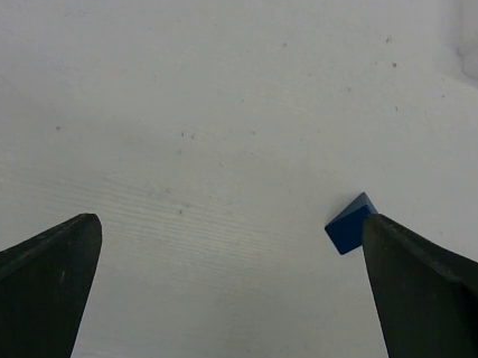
Prompt: Give me the side offset to the blue block near (345,229), measured from the fingertips. Answer in millimeters. No need to be exact. Use a full sentence.
Response: Seen from the wrist camera, the blue block near (345,229) is offset from the fingertips by 88 mm right.

Prompt: The blue block near (345,229): how far in front of the fingers, along the direction the hand points? Answer in millimeters. No need to be exact. Use a full sentence.
Response: Looking down the gripper's axis, the fingertips are behind the blue block near (345,229) by 126 mm.

